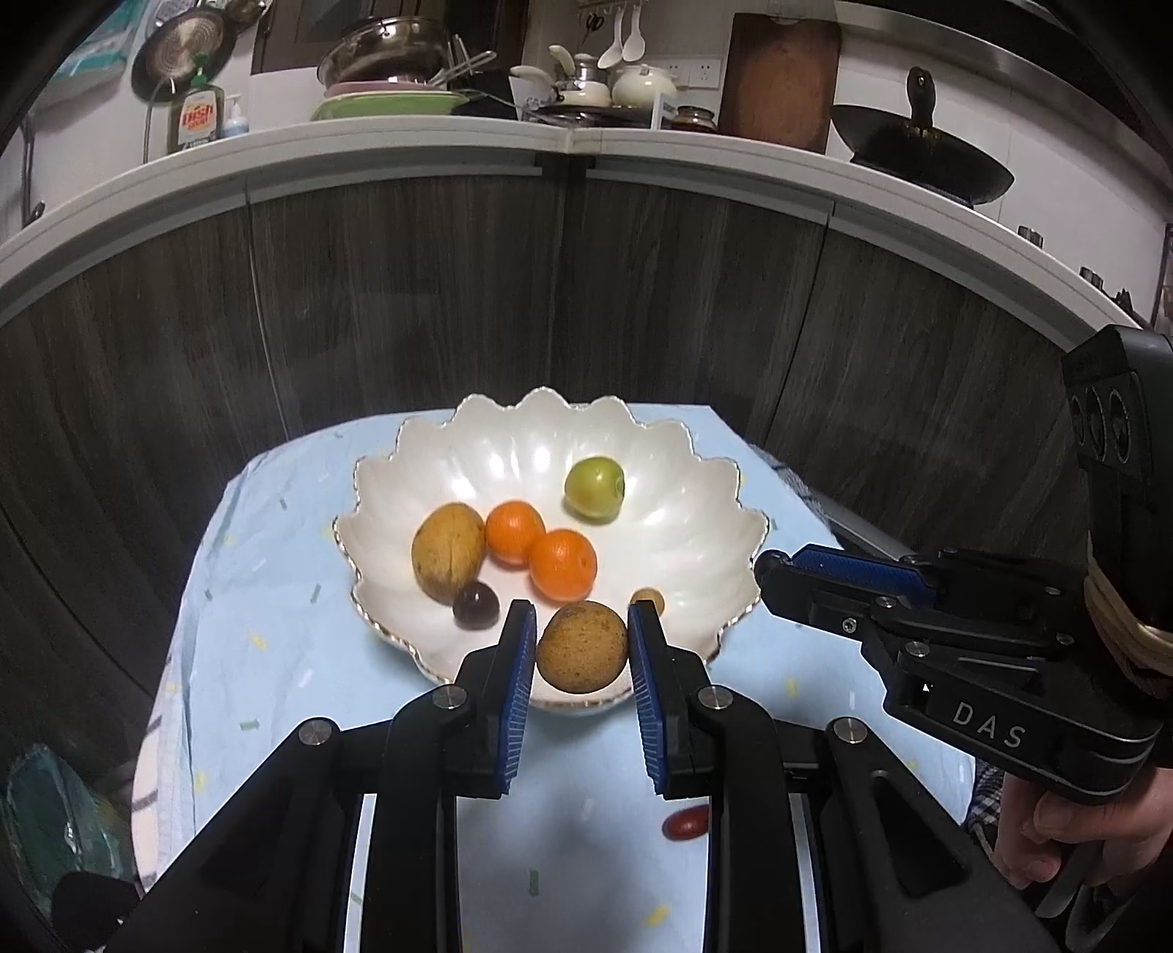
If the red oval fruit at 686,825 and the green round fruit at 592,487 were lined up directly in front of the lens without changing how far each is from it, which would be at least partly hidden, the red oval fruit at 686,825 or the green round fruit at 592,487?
the green round fruit
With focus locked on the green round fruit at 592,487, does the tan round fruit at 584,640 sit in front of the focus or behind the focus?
in front of the focus
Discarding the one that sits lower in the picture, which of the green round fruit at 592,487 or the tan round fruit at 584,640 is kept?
the green round fruit
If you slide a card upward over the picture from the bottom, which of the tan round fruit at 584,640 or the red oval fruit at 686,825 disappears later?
the tan round fruit
